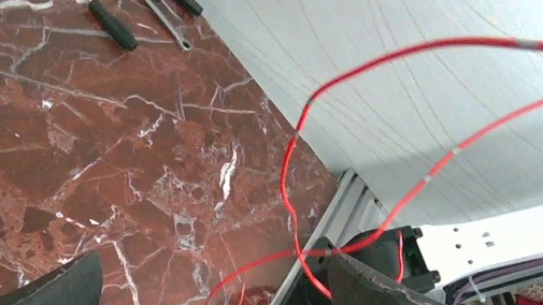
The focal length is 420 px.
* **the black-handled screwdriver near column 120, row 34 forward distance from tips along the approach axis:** 400 mm
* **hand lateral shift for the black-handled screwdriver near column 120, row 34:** left 108 mm
